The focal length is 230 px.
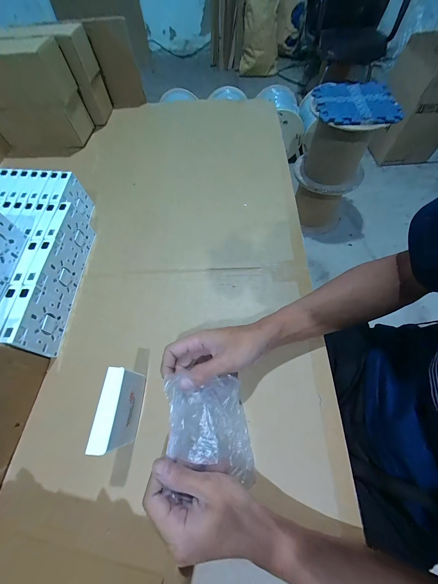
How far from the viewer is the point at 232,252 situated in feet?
1.471

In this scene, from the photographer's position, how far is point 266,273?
424mm

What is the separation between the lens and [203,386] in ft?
0.909

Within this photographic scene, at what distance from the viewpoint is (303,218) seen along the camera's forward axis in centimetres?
154.4

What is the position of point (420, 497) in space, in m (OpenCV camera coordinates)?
(0.259, 0.264, 0.293)

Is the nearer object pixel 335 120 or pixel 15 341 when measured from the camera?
pixel 15 341

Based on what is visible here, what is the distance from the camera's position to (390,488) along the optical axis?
0.326 m

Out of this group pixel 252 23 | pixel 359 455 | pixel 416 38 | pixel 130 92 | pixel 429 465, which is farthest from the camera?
pixel 252 23

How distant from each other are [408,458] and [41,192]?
723 mm

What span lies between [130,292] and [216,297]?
162 millimetres

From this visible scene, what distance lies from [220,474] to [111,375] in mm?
163

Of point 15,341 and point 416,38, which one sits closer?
point 15,341

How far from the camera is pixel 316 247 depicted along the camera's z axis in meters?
1.487

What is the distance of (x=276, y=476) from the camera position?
0.286 m

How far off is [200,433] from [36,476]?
0.233 meters

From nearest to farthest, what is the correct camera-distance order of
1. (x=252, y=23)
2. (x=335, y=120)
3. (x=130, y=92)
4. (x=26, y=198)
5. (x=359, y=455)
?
(x=359, y=455), (x=26, y=198), (x=130, y=92), (x=335, y=120), (x=252, y=23)

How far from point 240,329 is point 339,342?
0.230 metres

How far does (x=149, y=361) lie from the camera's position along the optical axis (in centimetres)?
36.2

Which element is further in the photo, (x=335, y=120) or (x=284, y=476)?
(x=335, y=120)

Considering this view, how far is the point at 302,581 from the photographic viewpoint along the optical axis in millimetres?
207

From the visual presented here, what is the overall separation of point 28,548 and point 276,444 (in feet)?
1.020

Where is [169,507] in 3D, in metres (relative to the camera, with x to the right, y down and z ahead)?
(-0.049, 0.210, 0.223)

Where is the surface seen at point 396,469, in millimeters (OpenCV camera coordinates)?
(245, 245, 316)
